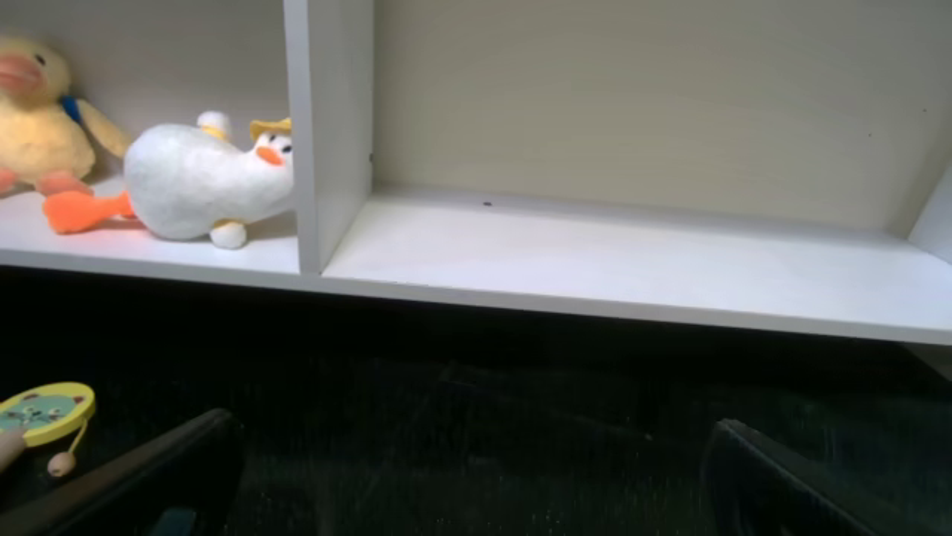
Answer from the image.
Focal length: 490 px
(1) If the white plush duck seen at (201, 177) started tipping sideways toward the yellow plush duck seen at (42, 127), which side of the white plush duck seen at (201, 177), left or right as the camera sees it, would need a brace?
Solution: Left.
(2) Where should a robot be, left or right of the white plush duck seen at (201, 177), to push it away from the side edge of the picture it's nearest?
Solution: Left.
(3) To push the yellow plush duck seen at (42, 127) off the farther of the photo's left and right edges, which side of it do I poke, right or left?
Solution: Left.
